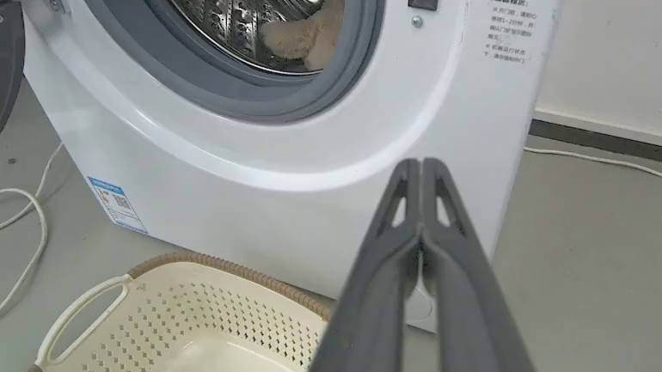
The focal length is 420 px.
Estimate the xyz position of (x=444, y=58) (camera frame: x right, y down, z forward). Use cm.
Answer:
(8.7, -10.0, 31.5)

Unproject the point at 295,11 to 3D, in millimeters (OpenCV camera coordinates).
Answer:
(-62, -298, 717)

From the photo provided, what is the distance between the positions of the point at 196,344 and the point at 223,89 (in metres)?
0.355

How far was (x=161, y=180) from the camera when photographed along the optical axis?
1.986 feet

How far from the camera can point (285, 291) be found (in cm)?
50.6

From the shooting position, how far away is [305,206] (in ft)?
1.635

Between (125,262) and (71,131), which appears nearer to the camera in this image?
(71,131)

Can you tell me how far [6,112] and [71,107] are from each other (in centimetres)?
8.3

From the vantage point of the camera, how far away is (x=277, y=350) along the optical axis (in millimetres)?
589

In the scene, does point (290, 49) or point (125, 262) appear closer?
point (290, 49)

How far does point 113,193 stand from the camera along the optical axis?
0.699 metres

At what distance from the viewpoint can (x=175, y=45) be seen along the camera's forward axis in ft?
1.668

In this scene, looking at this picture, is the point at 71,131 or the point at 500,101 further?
the point at 71,131

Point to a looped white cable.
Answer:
[38, 218]

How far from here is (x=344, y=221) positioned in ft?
1.597

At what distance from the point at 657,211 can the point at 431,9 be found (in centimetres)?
69.3

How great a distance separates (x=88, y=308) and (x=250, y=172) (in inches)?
14.00

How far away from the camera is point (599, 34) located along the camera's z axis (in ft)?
2.248
